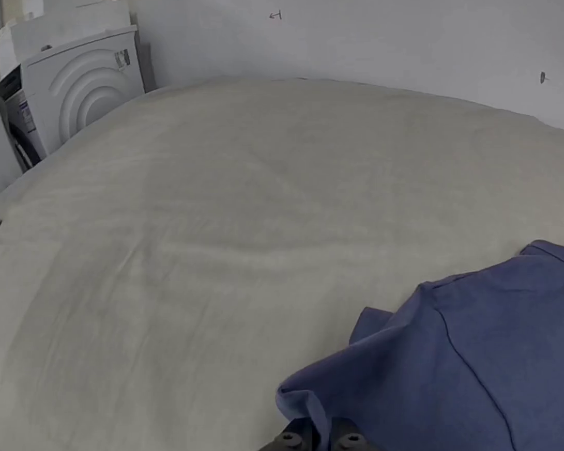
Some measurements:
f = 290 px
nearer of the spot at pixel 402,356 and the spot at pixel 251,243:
The spot at pixel 402,356.
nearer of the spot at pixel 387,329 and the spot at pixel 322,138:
The spot at pixel 387,329.
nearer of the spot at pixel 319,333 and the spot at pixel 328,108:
The spot at pixel 319,333.
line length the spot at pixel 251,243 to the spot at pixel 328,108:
0.425 metres.
